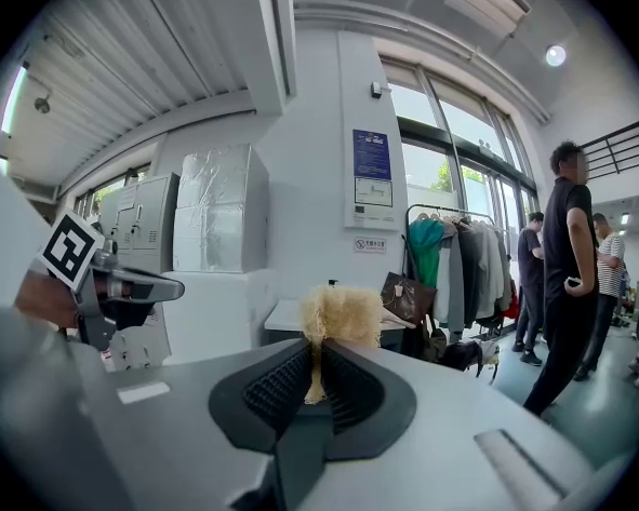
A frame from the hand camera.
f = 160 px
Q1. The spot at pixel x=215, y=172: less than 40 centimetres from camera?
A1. No.

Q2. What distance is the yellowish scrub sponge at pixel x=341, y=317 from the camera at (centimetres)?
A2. About 11.5 centimetres.

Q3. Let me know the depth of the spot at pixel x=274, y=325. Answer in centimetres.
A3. About 70.9 centimetres.

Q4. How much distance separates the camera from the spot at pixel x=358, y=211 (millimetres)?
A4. About 1145 millimetres.

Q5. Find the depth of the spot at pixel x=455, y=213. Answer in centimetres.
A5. About 124.2 centimetres.

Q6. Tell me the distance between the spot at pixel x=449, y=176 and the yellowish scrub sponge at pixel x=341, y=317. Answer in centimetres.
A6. About 242.5 centimetres.

